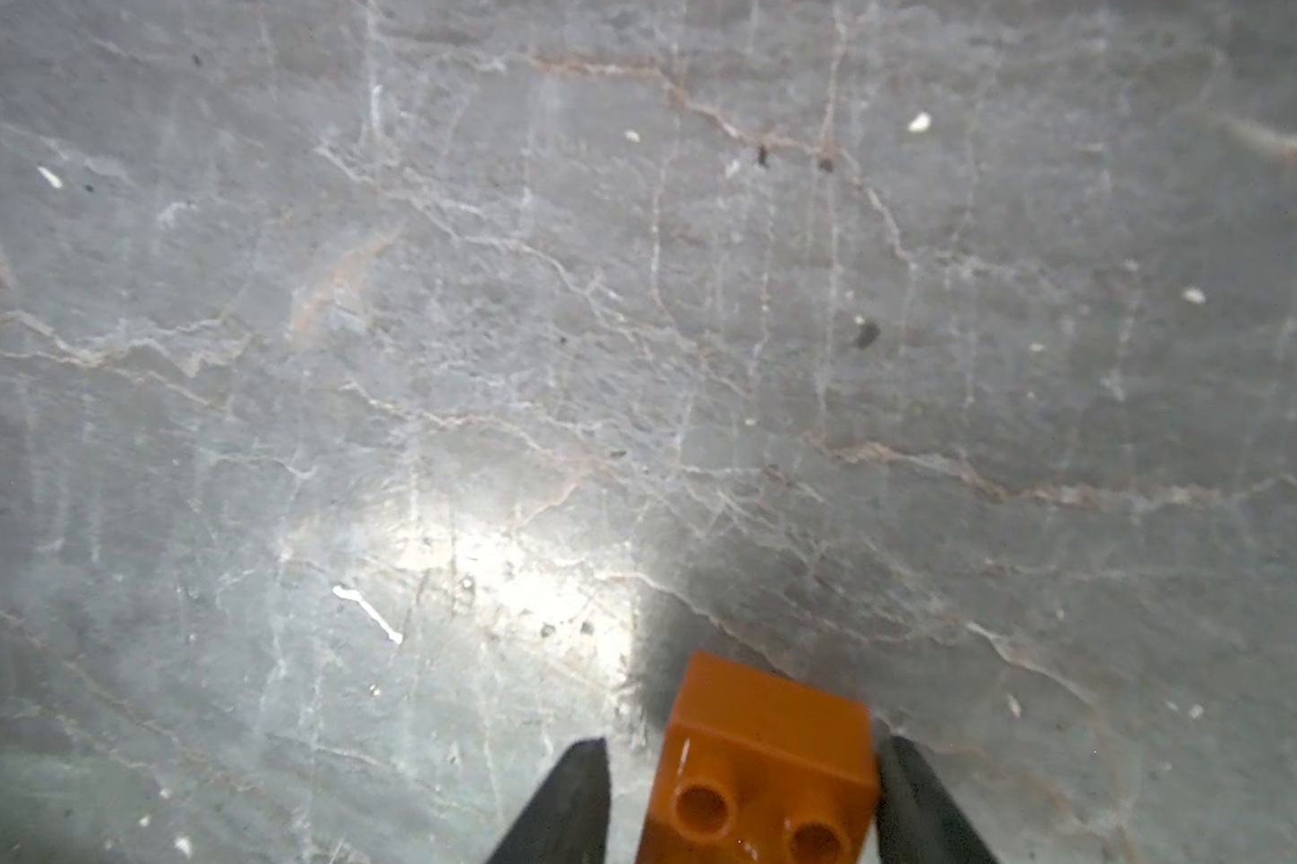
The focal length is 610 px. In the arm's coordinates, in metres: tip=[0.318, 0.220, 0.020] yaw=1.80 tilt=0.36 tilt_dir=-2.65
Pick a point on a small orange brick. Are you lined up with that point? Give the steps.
Small orange brick: pixel (762, 821)
Going straight down, the gripper lands at: (742, 770)
Error right in the picture ≈ 0.003 m
Error up in the picture ≈ -0.001 m
Picture right, in the arm's axes = (cos(yaw), sin(yaw)) = (cos(1.80), sin(1.80)) = (-0.227, 0.974)
Picture up, in the arm's axes = (-sin(yaw), cos(yaw)) = (-0.974, -0.227)
Move = error right · picture right + error up · picture up = 0.003 · (-0.227, 0.974) + (-0.001) · (-0.974, -0.227) = (0.000, 0.003) m
New position = tip + move = (0.318, 0.220) + (0.000, 0.003) = (0.318, 0.223) m
Distance to move = √(0.000² + 0.003²) = 0.003 m
Lined up (within 0.02 m)? 0.003 < 0.02, so yes
